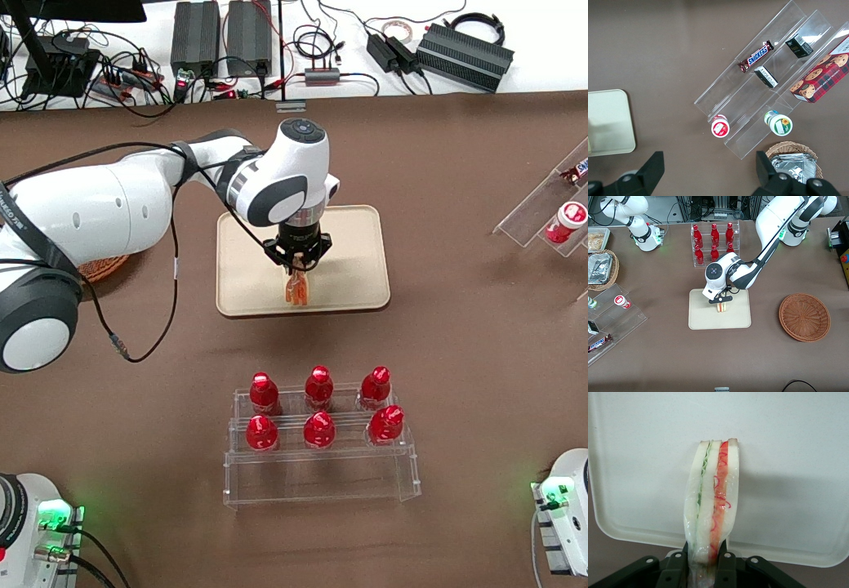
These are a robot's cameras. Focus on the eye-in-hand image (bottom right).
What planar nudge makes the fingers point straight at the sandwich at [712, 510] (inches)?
Right: 0.2 in; up: 1.7 in
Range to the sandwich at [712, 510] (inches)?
5.2 in
